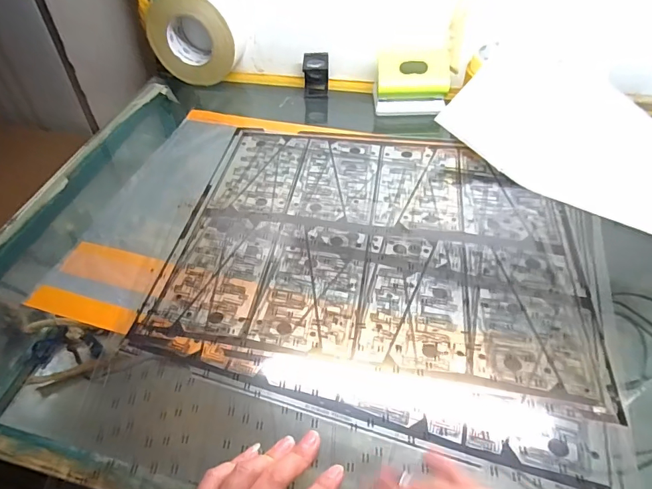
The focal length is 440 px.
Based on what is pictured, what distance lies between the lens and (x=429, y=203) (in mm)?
519

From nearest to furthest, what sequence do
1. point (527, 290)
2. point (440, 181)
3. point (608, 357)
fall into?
1. point (608, 357)
2. point (527, 290)
3. point (440, 181)

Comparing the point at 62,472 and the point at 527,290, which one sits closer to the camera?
the point at 62,472

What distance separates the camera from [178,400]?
1.140ft

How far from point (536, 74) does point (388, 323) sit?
405 mm

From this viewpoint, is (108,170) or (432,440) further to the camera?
(108,170)

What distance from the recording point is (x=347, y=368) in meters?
0.371

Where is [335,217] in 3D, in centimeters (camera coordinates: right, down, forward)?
(1.0, -3.0, 50.3)

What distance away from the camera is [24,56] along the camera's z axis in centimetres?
97.2

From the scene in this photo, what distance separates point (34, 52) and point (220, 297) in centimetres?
94.9

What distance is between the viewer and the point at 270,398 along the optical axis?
35.1 centimetres

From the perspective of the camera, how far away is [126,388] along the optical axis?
1.161ft

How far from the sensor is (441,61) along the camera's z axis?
2.120 feet

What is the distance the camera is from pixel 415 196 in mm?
527

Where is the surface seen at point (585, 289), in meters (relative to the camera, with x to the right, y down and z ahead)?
(0.243, 0.043, 0.435)

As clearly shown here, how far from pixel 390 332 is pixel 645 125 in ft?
1.526

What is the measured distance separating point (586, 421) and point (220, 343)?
297mm

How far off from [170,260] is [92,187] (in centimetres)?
30.0

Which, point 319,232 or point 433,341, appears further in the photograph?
point 319,232

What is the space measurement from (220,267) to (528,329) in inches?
11.64

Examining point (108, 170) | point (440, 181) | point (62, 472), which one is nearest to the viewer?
point (62, 472)

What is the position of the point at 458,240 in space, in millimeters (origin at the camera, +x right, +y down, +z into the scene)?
(138, -4, 477)

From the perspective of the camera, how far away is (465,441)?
0.333 metres
